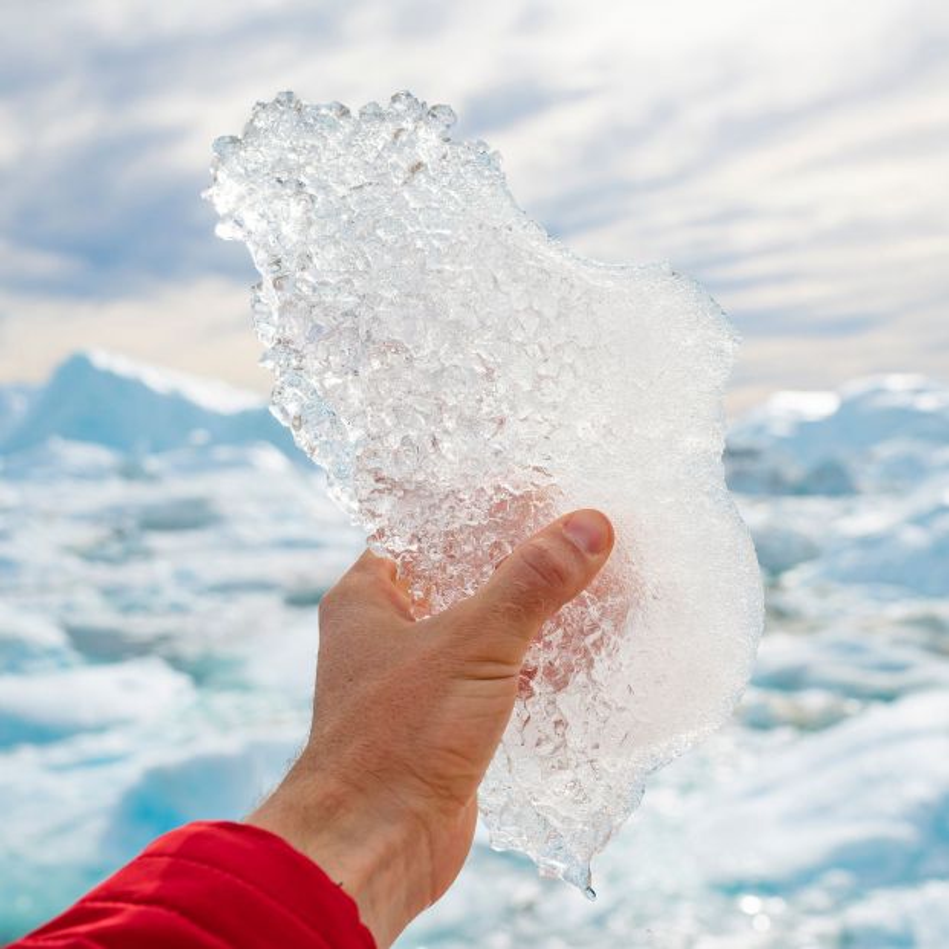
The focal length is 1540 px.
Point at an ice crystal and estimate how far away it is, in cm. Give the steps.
Location: (508, 436)
Edge pixels: (288, 93), (679, 748)
Span in pixels = sqrt((679 - 288)^2 + (748 - 93)^2) = 763 px
True span ≈ 27.0 cm
Depth = focal length * true span / span in pixels = 1540 * 27.0 / 763 = 54.5 cm
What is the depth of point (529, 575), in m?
0.473
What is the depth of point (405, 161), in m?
0.549
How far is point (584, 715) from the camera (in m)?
0.536
